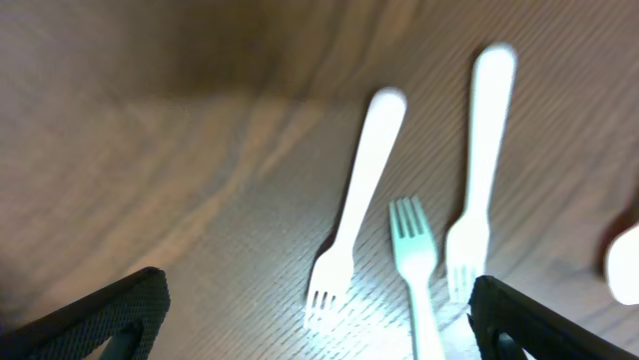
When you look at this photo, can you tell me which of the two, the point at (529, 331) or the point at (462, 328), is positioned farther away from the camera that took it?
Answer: the point at (462, 328)
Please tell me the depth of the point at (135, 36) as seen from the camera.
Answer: approximately 202 millimetres
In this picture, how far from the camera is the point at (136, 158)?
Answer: approximately 210 millimetres
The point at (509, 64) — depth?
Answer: approximately 201 millimetres
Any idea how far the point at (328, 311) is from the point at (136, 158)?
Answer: approximately 164 millimetres
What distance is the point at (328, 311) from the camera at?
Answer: approximately 221 millimetres
